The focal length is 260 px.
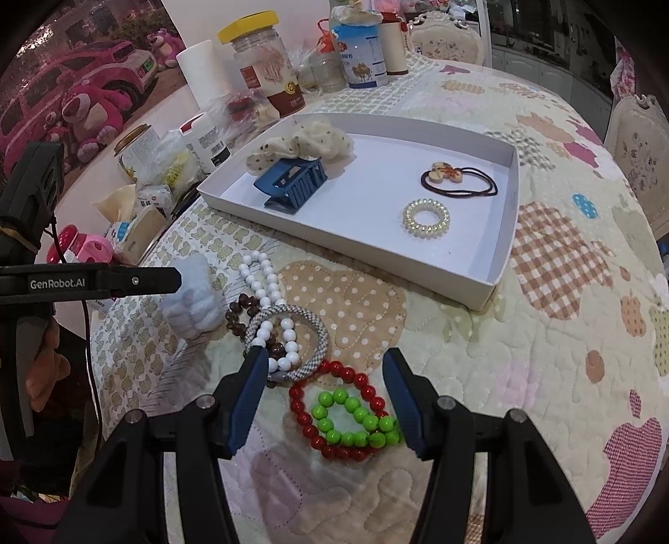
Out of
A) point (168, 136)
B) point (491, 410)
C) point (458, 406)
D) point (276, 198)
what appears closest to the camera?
point (458, 406)

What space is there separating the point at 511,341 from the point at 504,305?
28 mm

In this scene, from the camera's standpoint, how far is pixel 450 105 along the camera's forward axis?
33.3 cm

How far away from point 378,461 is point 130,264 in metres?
0.396

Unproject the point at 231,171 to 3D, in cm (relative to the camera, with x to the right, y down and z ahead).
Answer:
(-12.8, -16.0, 31.7)

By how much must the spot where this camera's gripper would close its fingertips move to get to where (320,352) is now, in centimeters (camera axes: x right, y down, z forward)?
(-0.2, 0.6, 3.0)

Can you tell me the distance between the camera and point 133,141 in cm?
27.7

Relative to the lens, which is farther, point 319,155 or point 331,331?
point 319,155

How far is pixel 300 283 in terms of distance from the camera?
0.209 m

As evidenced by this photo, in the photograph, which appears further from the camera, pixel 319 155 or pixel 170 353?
pixel 319 155

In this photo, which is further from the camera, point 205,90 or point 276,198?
point 205,90

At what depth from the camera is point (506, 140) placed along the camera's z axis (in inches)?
9.84

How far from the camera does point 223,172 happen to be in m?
0.308

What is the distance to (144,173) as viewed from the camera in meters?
0.320

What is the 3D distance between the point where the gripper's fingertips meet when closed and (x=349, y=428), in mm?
55

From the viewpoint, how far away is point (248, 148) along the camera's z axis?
0.324m

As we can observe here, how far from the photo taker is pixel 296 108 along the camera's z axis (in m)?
0.455

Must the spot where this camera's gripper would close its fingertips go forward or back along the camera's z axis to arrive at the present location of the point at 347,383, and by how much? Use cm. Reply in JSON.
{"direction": "forward", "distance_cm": 2.8}

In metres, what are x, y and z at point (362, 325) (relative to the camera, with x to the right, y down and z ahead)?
(0.028, 0.027, 0.176)

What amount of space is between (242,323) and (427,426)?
157mm

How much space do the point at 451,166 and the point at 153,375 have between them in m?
0.370

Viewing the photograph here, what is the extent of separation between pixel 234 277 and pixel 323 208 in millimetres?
109

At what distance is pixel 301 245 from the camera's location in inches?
9.10

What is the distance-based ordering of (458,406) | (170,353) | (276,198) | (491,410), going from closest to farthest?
(458,406), (491,410), (170,353), (276,198)

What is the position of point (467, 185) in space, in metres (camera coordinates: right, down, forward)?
(0.148, -0.103, 0.217)

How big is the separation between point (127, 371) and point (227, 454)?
235mm

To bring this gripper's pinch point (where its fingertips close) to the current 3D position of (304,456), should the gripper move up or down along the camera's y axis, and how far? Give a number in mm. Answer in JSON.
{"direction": "down", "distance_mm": 72}
